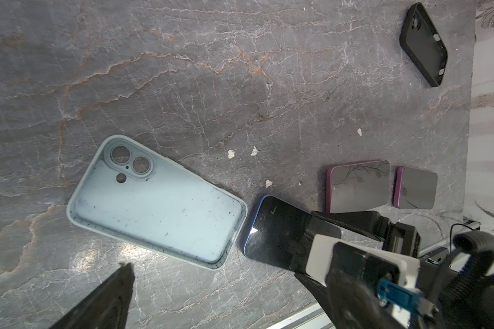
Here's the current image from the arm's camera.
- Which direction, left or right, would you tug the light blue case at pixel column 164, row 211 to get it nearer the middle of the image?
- right
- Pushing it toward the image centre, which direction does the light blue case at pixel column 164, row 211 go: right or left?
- right
